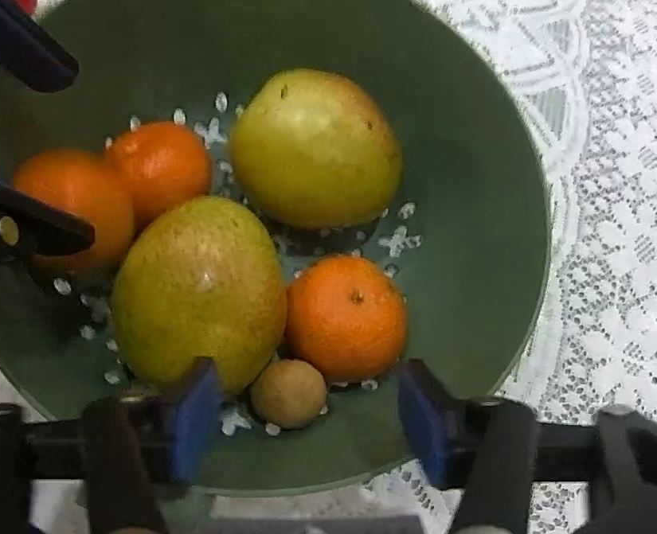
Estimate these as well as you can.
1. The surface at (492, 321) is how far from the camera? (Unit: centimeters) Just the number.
19.5
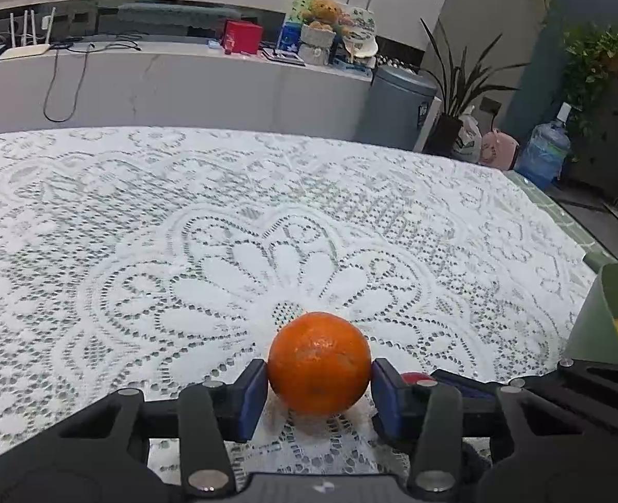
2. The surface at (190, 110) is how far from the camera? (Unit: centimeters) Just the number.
134.2
